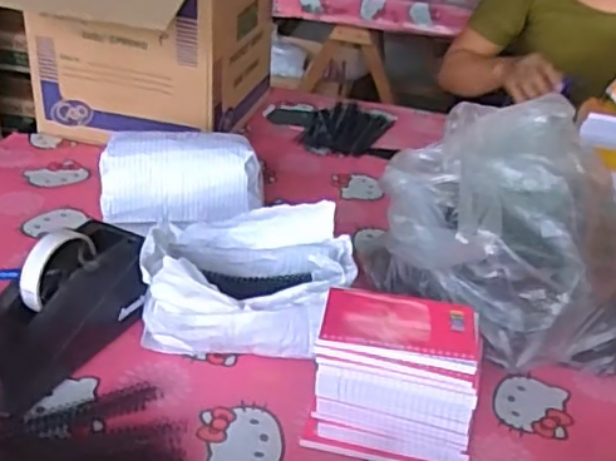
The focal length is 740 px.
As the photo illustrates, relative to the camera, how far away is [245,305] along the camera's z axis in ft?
2.23

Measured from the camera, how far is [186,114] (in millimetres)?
1120

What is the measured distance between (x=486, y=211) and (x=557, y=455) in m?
0.23

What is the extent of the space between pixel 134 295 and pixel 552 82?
0.78 metres

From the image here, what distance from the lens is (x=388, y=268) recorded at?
0.83 metres

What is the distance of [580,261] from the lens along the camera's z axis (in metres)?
0.70

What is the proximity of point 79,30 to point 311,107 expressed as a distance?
1.462 ft

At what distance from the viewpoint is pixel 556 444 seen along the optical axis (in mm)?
675

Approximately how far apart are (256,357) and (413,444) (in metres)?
0.20

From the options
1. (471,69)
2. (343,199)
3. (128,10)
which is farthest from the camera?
(471,69)

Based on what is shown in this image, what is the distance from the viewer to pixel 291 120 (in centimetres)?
131.6

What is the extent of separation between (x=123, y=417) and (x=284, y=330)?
16.7 cm

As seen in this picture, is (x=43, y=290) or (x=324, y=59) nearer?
(x=43, y=290)

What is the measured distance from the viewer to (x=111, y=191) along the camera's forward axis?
3.009 feet

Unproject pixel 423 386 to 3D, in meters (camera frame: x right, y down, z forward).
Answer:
(0.095, 0.128, 0.608)

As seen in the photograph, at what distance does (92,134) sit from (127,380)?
58.9 centimetres

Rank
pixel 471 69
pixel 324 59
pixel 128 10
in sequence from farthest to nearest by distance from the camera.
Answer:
pixel 324 59 > pixel 471 69 > pixel 128 10

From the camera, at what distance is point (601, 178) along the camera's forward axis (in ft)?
2.57

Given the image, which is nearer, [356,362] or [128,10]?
[356,362]

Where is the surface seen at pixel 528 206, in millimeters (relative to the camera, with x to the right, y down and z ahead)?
(215, -24, 721)

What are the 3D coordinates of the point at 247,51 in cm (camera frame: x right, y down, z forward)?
(-9.7, -28.9, 120.6)

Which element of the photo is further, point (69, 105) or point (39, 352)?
point (69, 105)

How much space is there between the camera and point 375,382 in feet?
2.04
